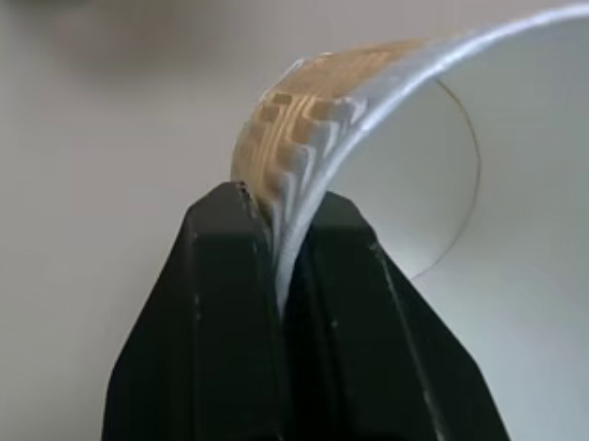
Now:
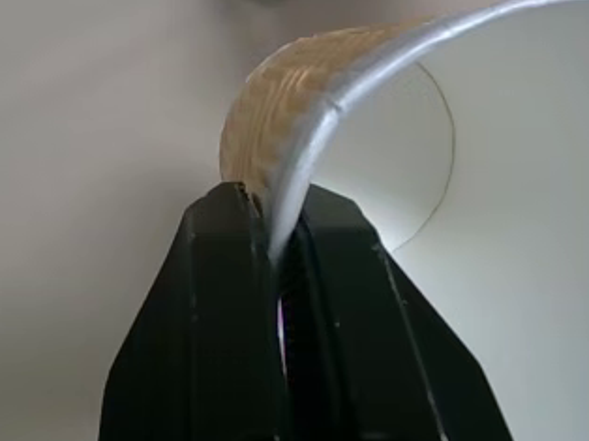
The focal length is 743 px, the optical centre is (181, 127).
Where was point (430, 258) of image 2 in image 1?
hidden
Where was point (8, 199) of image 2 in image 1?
out of view
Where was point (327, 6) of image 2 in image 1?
out of view
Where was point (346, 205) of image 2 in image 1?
on the gripper
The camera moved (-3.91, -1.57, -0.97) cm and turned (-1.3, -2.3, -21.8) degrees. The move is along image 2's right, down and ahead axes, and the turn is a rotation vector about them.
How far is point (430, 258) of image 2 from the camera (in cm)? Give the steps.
Same point in image 1: hidden, so can't triangulate
Depth ≈ 16.9 cm
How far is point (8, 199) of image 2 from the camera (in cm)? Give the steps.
Same point in image 1: out of view, so can't triangulate
Depth ≈ 25.5 cm
